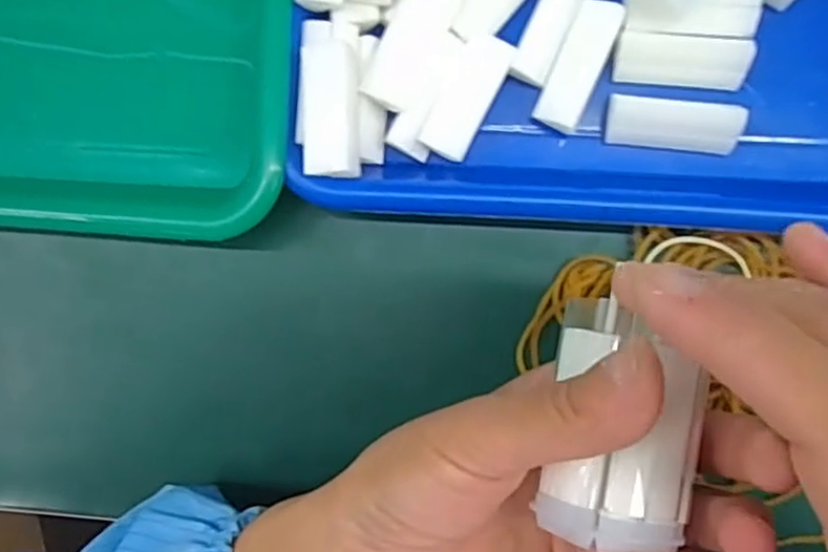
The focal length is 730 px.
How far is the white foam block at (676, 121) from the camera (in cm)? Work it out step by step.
Edges: (606, 118), (744, 131)
True size ≈ 5.0 cm
Size in pixels = √((744 − 606)² + (131 − 118)²) = 139 px
Depth = focal length × true size / size in pixels = 730 × 5.0 / 139 = 26.3 cm
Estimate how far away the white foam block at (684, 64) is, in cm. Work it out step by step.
Edges: (613, 56), (751, 66)
True size ≈ 5.1 cm
Size in pixels = √((751 − 613)² + (66 − 56)²) = 138 px
Depth = focal length × true size / size in pixels = 730 × 5.1 / 138 = 27.0 cm
